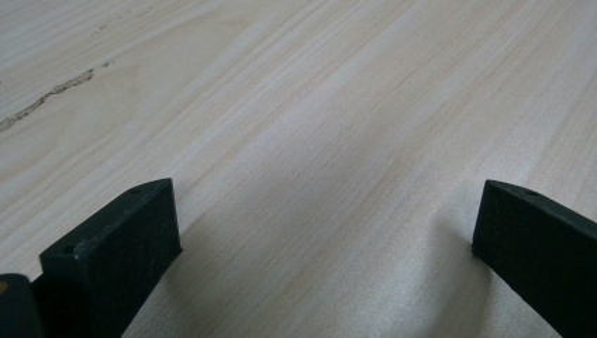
Pixel (118, 19) or pixel (248, 195), which one's closer? Reply in plain English.
Answer: Closer: pixel (248, 195)
Of pixel (296, 42) and pixel (34, 248), which sits deeper in the scene? Reply in plain English.
Answer: Pixel (296, 42) is farther.
What's the distance to pixel (351, 131) from the camera position? In centimeters, please. Roughly is fine. Reply in plain English.
Answer: 12 cm, roughly.
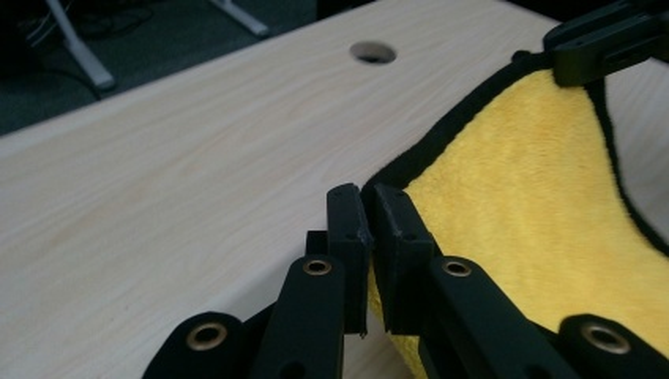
Pixel (226, 49) or pixel (362, 138), which one's closer? Reply in plain English.
Answer: Closer: pixel (362, 138)
Of pixel (393, 103) and pixel (84, 332), which sits deeper in the scene? Reply in plain English.
Answer: Pixel (393, 103) is farther.
What's the distance to pixel (546, 237) from the camera position? In centimeters, please. Roughly is fine. Reply in plain English.
Answer: 20 cm, roughly.
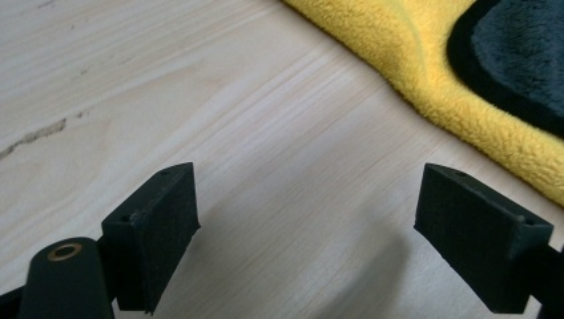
Pixel (209, 45) or pixel (563, 162), which one's closer? Reply in plain English.
Answer: Closer: pixel (563, 162)
Of pixel (161, 215) and pixel (139, 48), which sits deeper in the scene? Reply in plain English.
Answer: Pixel (139, 48) is farther.
What's the distance to pixel (286, 55) from the camera position? In centimeters, please. Roughly is fine. Reply in plain English.
Answer: 15 cm, roughly.
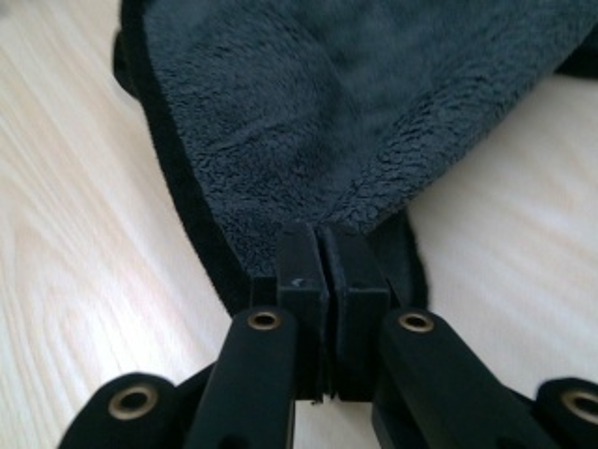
Pixel (494, 311) or pixel (8, 260), which one's closer? Reply in plain English.
Answer: Closer: pixel (494, 311)
Of pixel (279, 296) and pixel (456, 302), which sits deeper in the scene? Reply in plain English.
Answer: Pixel (456, 302) is farther.
What's the distance to pixel (146, 328) from the camera position? In centimeters, please. Roughly is fine. Reply in plain English.
Answer: 14 cm, roughly.
